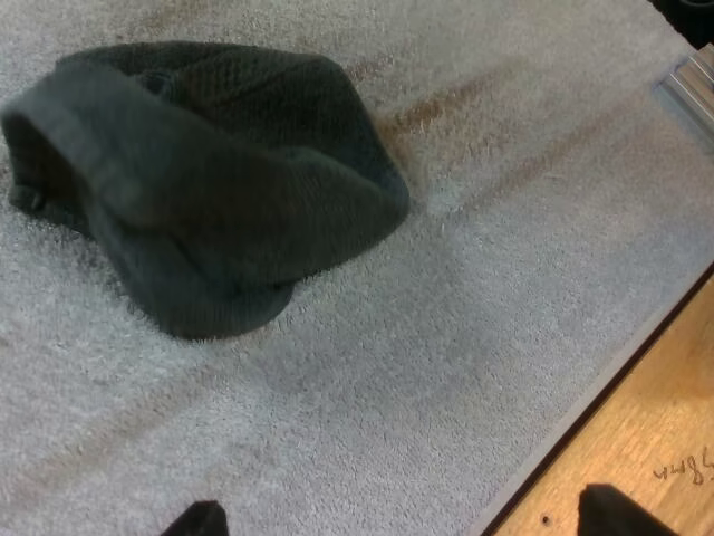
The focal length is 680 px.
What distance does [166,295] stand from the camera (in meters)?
0.309

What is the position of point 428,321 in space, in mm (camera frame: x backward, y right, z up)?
(-364, 32, -22)

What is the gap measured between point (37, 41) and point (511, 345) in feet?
0.967

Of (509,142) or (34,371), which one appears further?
(509,142)

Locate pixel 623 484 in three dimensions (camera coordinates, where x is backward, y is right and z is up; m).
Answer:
(-0.364, 0.135, -0.108)

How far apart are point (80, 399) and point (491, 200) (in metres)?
0.251

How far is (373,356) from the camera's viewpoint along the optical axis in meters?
0.344

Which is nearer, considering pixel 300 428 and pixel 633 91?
pixel 300 428

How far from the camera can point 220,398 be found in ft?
1.017

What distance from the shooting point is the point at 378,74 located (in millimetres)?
419

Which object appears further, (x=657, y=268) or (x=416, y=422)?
(x=657, y=268)

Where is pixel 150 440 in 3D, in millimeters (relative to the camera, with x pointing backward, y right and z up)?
(-293, -94, -69)

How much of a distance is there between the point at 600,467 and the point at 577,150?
0.208 meters

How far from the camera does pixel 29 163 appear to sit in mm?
310

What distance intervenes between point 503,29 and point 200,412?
0.336 m

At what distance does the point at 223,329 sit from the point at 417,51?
230mm

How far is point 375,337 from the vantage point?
0.349 metres

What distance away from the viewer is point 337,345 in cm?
34.0

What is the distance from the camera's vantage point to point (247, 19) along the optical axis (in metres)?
0.399

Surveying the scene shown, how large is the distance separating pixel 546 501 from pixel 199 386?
7.15 inches

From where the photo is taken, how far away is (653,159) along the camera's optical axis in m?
0.478
